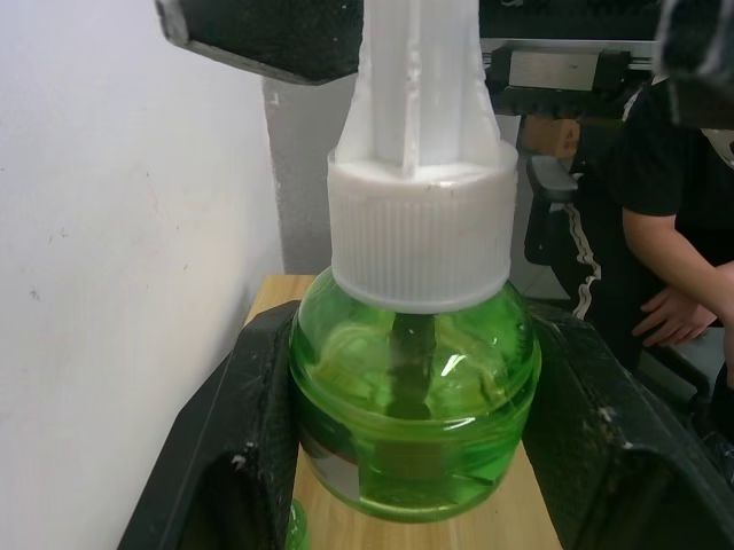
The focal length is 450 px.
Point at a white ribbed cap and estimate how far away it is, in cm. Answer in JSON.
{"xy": [424, 172], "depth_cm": 5.5}
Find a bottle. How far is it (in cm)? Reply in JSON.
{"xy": [393, 429], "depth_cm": 6.3}
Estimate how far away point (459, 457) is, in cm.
6.6
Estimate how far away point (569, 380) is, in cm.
6.4
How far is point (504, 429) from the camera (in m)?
0.067
